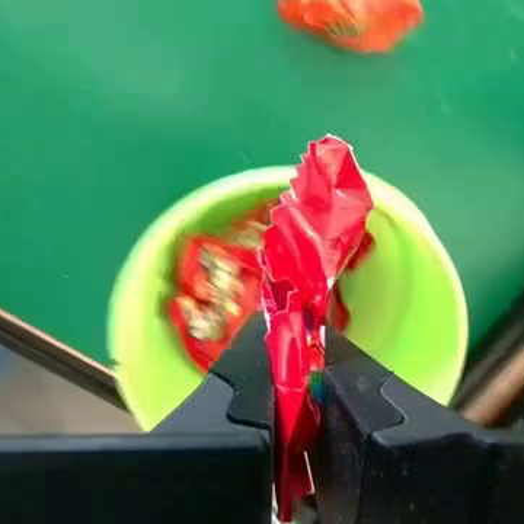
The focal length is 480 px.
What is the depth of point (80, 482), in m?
0.04
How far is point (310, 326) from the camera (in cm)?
8.0
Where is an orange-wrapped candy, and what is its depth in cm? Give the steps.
Location: (363, 24)
Edge pixels: (294, 26), (414, 26)
Size in the image = 414 - 294 = 120 px
Real size ≈ 6.3 cm
Depth = focal length × real size / size in the image = 480 × 6.3 / 120 = 25.2 cm
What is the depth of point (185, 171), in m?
0.28
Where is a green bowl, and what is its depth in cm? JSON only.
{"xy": [402, 290], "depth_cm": 23.8}
